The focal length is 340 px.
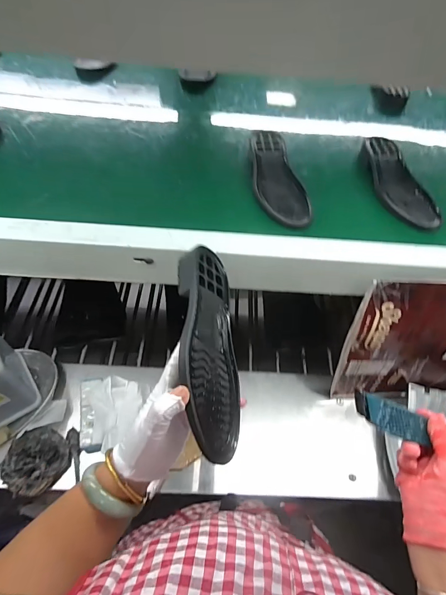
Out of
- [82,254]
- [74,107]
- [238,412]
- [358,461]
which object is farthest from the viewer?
[74,107]

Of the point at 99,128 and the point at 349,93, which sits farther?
the point at 349,93

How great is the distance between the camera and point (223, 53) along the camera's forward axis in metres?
0.796

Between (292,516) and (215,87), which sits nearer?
(292,516)

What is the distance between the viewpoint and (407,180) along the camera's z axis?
23.44 inches

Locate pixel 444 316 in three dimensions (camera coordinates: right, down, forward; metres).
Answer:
(0.353, 0.031, 0.528)

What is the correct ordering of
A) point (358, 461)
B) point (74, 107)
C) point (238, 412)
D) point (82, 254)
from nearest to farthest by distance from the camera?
point (238, 412) < point (82, 254) < point (358, 461) < point (74, 107)

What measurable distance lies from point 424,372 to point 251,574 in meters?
0.569

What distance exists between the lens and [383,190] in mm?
581

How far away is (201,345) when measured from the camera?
351 mm

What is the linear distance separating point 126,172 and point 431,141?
4.167 ft

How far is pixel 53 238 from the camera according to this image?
48.1cm

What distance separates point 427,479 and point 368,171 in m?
0.494

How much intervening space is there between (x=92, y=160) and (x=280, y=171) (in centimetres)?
32.3

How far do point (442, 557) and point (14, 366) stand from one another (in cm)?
74.7

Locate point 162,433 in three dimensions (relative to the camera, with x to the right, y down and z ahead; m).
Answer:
(-0.054, 0.124, 0.307)

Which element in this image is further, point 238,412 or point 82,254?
point 82,254

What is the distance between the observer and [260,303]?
755mm

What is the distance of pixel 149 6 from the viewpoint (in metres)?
0.763

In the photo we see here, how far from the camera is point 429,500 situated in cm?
34.5

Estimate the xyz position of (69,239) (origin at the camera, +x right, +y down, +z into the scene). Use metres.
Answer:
(-0.206, -0.077, 0.478)

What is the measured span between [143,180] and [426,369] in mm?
646

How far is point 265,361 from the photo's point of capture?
790 millimetres
